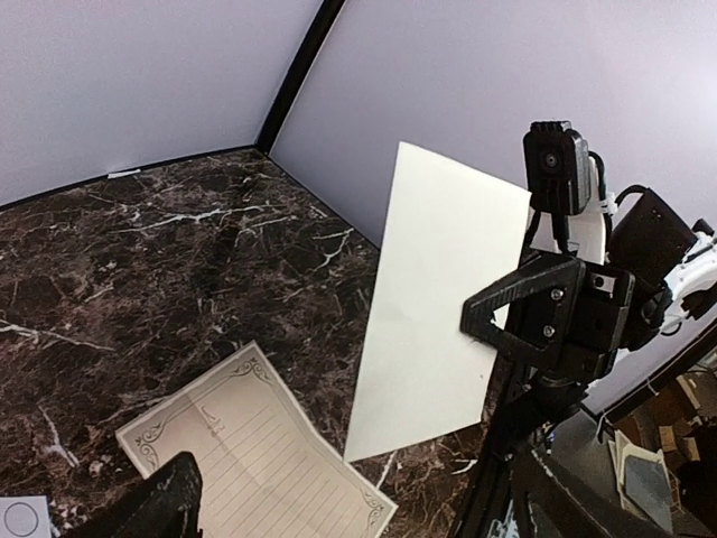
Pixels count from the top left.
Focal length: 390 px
* **farther from lens, the point at (422, 336) or the point at (355, 131):** the point at (355, 131)
* **estimated depth of the point at (380, 311):** 14.1 cm
* **range the point at (151, 90) to the point at (355, 131):** 42.0 cm
* **front-most of the point at (570, 136), the point at (204, 302):** the point at (570, 136)
* **lens-to-point at (151, 90) distance:** 51.7 cm
